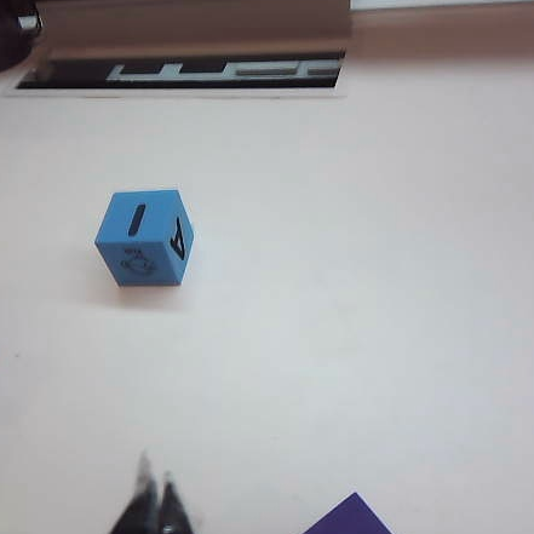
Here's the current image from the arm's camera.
Prompt: To close up the space between the gripper and the blue block located at x=144, y=240, which way should the gripper move sideways?
Response: Left.

Prompt: Picture the gripper moving 0.49 m forward the way it points: would its fingertips end up past the blue block located at x=144, y=240? Yes or no?
Response: Yes.

